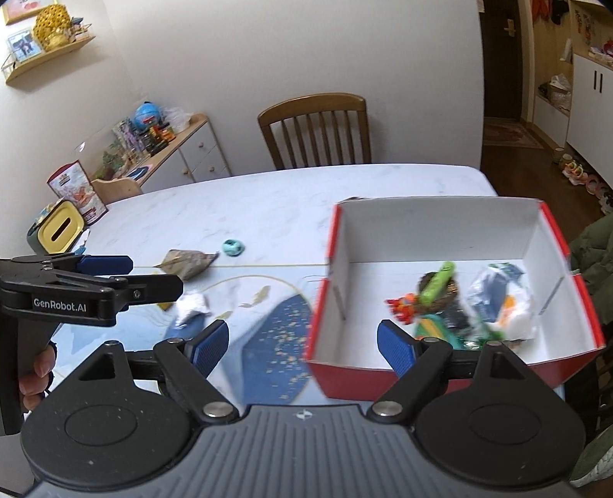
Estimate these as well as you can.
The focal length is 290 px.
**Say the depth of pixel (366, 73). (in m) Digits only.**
1.024

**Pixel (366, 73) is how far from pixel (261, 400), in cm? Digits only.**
119.8

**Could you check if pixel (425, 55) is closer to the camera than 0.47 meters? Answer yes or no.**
No.

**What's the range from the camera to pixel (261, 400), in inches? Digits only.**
11.9

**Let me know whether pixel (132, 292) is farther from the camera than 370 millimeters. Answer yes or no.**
No.

